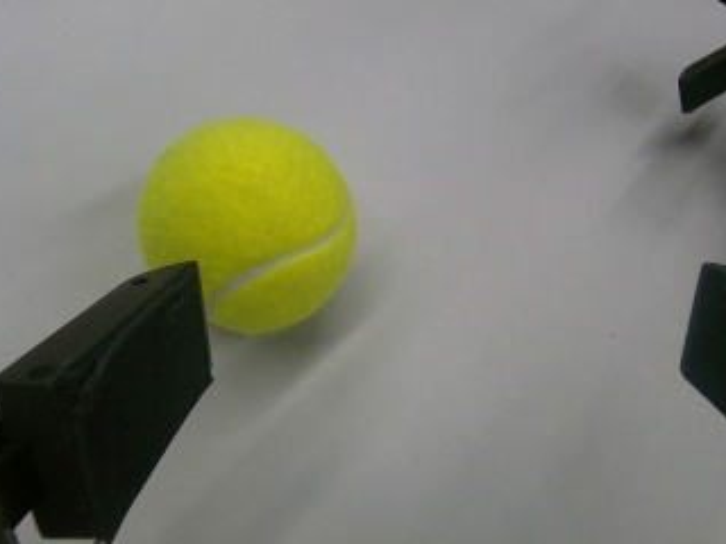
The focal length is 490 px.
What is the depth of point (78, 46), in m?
0.217
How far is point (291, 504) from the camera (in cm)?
15.2
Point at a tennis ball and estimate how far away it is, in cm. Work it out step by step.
Location: (248, 225)
Opposite edges: (167, 147), (331, 293)
Apparent size = sqrt((331 - 167)^2 + (293 - 147)^2) = 220 px
Actual size ≈ 6.2 cm
Distance = focal length * actual size / apparent size = 490 * 6.2 / 220 = 13.8 cm
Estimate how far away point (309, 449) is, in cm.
16.1
